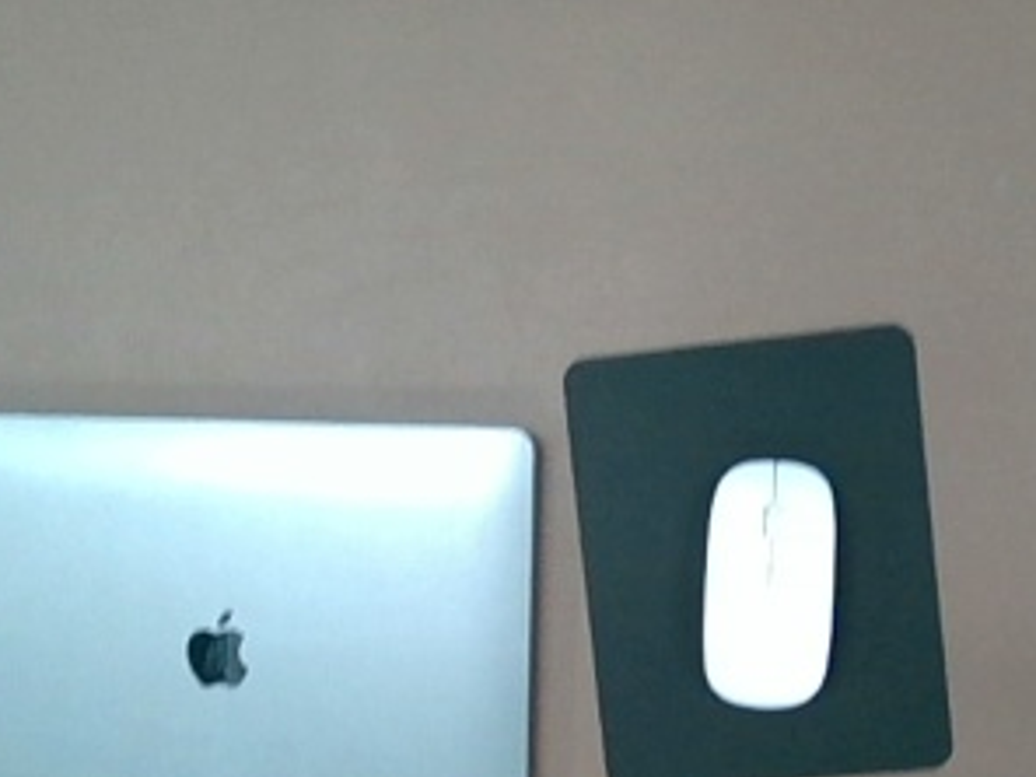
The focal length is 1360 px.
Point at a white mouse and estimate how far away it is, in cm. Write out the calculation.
Location: (768, 568)
Edge pixels: (770, 460), (770, 708)
Span in the image = 708 − 460 = 248 px
Actual span ≈ 11.4 cm
Depth = focal length × actual span / span in the image = 1360 × 11.4 / 248 = 62.5 cm
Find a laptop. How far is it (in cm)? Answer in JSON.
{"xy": [215, 638], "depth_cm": 64.9}
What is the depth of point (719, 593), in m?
0.618
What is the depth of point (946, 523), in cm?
63.1
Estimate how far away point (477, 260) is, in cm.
63.5
